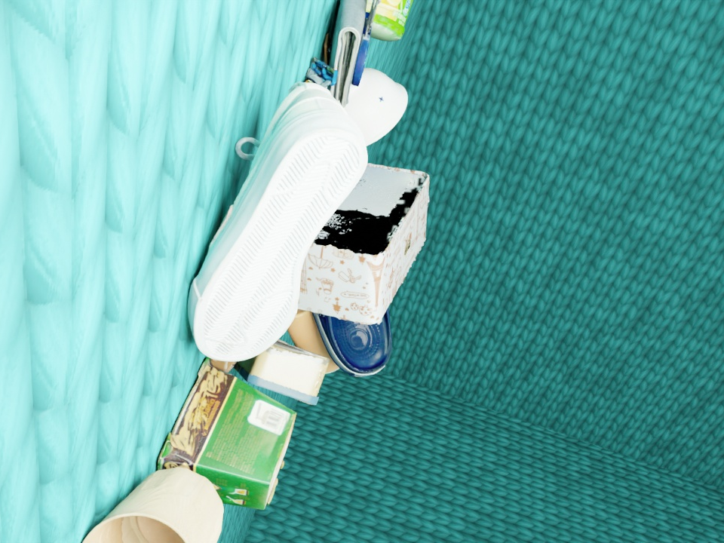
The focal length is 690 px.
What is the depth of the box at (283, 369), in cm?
82.6
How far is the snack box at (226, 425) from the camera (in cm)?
68.4
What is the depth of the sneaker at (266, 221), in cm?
53.3
